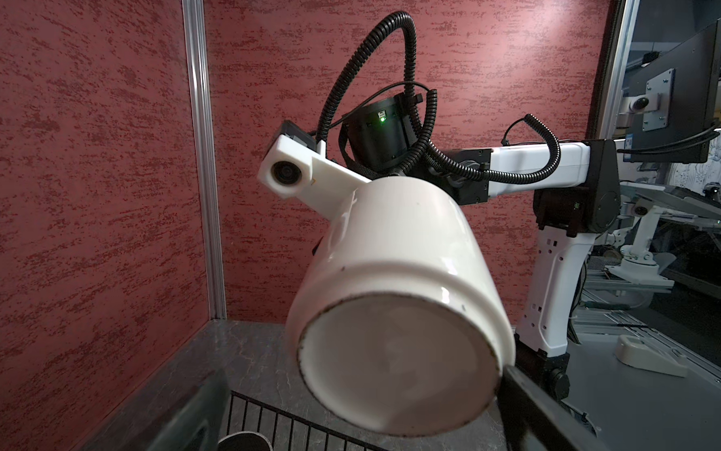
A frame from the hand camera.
Operator: Estimate the distance from the camera to point (545, 445). [inches]
Robot: 2.8 in
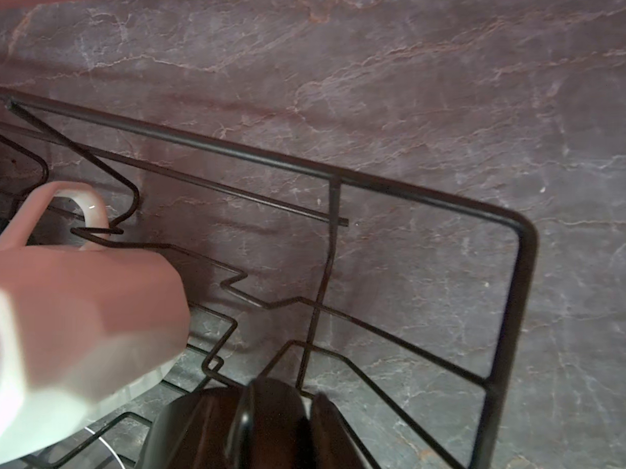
Operator: Estimate the distance from the camera to point (179, 23). [inches]
Robot: 9.6 in
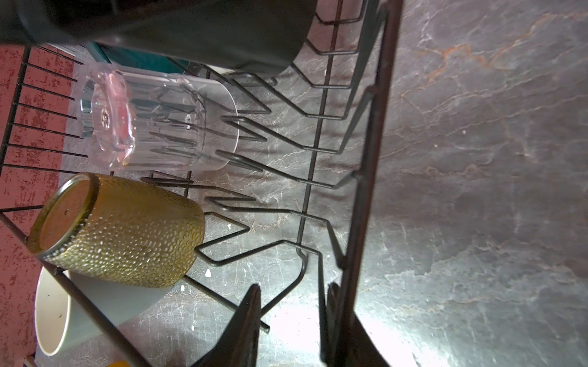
Operator: Estimate the distance from the camera to point (243, 269). [inches]
Robot: 8.5 in
